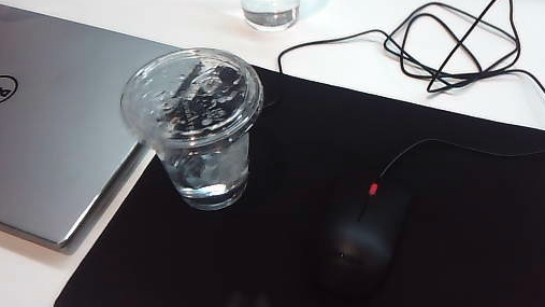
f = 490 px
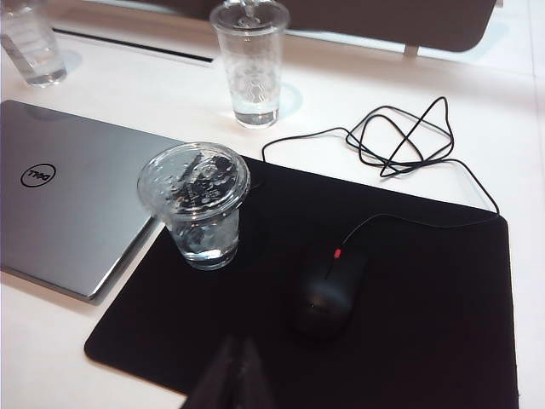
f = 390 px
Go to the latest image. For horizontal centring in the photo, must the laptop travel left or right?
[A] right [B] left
[A]
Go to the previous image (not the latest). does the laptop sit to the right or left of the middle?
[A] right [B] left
[B]
